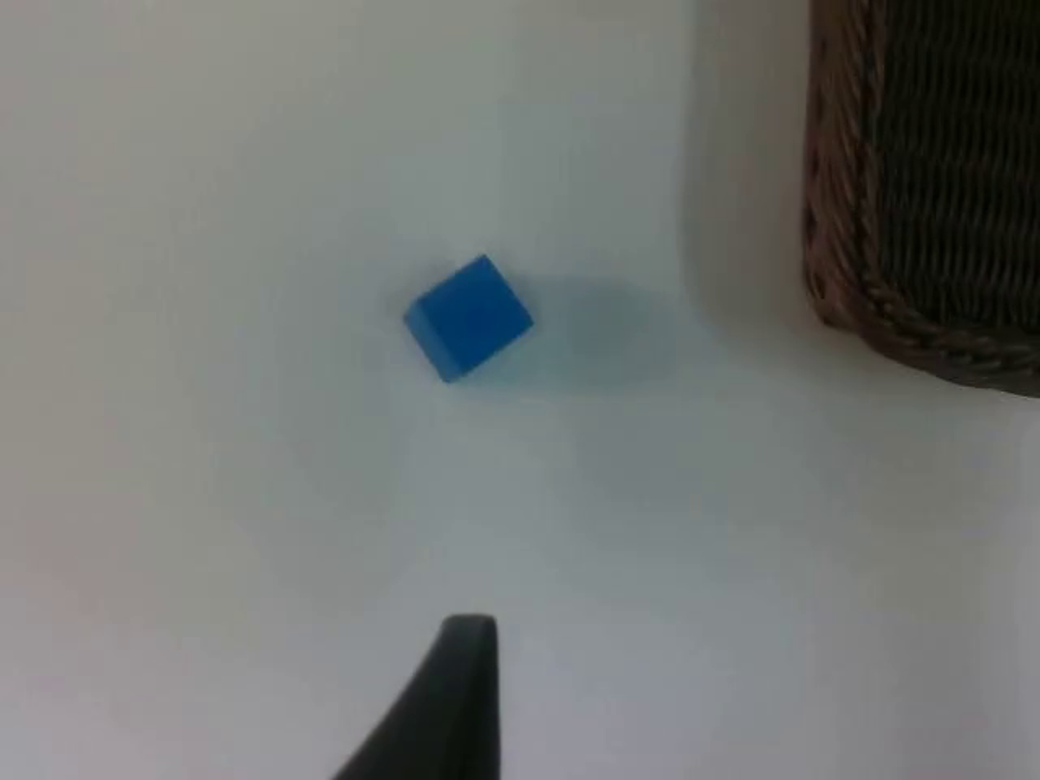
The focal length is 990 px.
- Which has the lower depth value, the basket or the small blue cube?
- the small blue cube
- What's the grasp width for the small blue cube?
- roughly 3.6 cm
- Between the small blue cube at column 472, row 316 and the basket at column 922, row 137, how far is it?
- roughly 20.5 cm
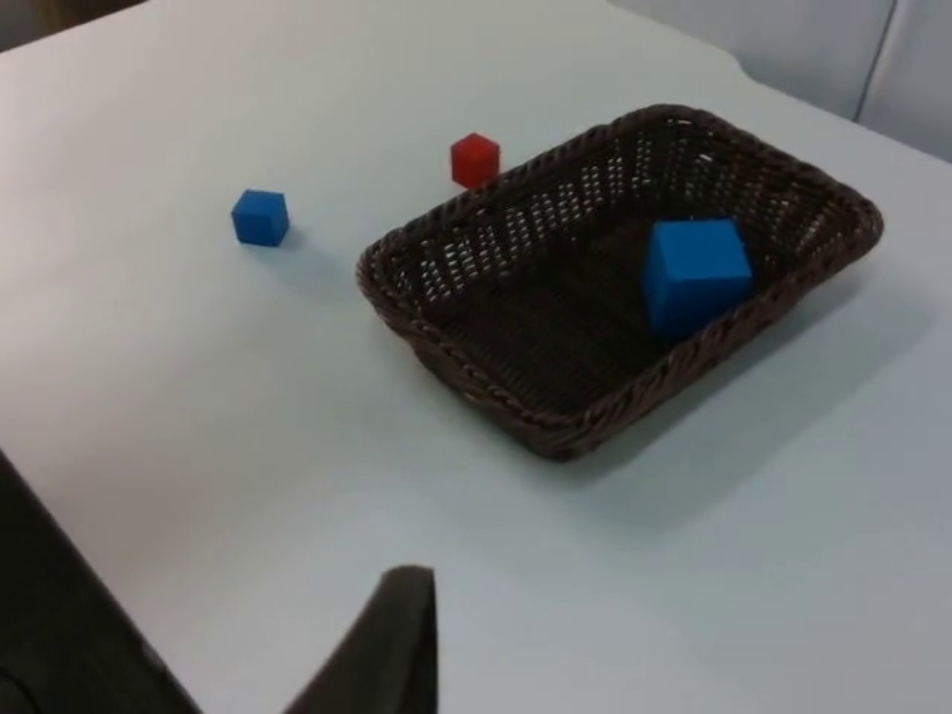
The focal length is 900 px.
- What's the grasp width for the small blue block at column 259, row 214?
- roughly 4.0 cm
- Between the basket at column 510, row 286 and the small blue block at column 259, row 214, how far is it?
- roughly 18.6 cm
